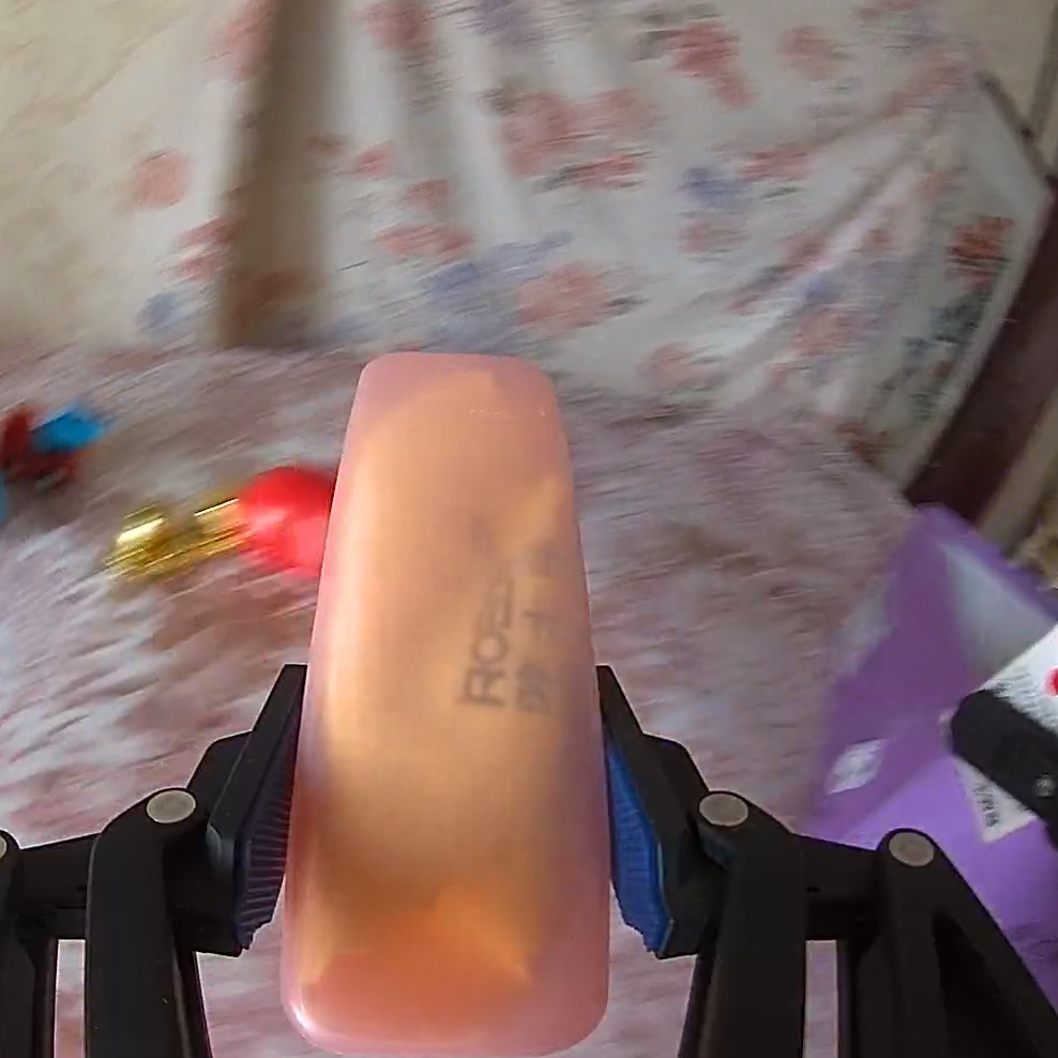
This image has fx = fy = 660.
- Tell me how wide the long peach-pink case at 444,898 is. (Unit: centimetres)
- 4.7 centimetres
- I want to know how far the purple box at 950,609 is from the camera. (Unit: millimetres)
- 269 millimetres
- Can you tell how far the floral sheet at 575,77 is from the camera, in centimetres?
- 60.7 centimetres
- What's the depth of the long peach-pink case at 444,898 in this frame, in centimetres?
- 8.2 centimetres
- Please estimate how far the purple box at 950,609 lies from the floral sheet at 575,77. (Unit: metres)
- 0.642 metres
